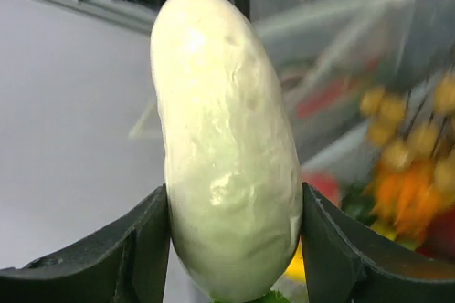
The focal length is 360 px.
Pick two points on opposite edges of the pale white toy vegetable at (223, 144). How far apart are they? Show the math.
Real span ≈ 5.0 cm
Endpoints: (164, 152), (292, 135)
Apparent span = √((292 - 164)² + (152 - 135)²) = 129 px
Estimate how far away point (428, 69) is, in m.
0.42
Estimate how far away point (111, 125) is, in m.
0.70
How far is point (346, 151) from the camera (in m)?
0.38
